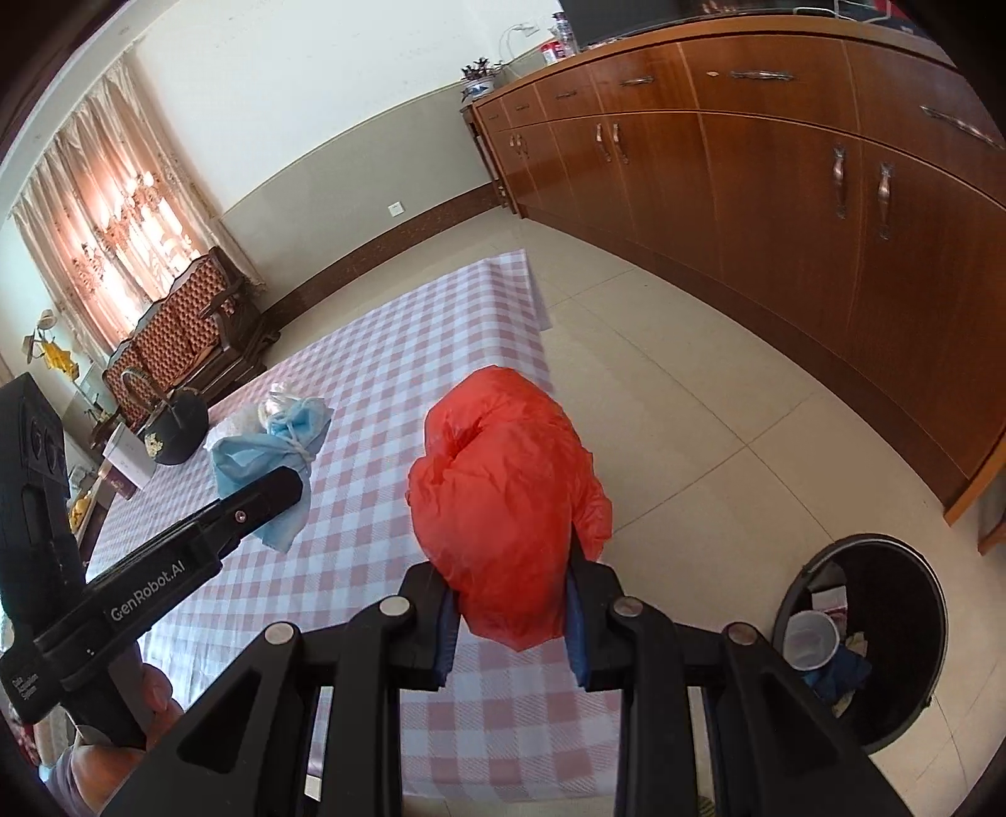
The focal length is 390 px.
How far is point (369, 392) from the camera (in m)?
0.354
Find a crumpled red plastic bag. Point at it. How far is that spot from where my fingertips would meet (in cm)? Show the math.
Where the fingertips would meet: pixel (510, 539), depth ≈ 12.9 cm
Crumpled red plastic bag: pixel (503, 503), depth ≈ 9.2 cm
Ahead = object depth − fingertip depth = 9.2 − 12.9 = -3.7 cm
Right of the fingertips ≈ -0.2 cm
Down from the fingertips ≈ -1.9 cm
Straight-line distance = √(ahead² + right² + down²) = √((-3.7)² + (-0.2)² + (-1.9)²) = 4.2 cm
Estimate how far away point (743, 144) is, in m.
0.483
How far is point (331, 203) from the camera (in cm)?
201.6
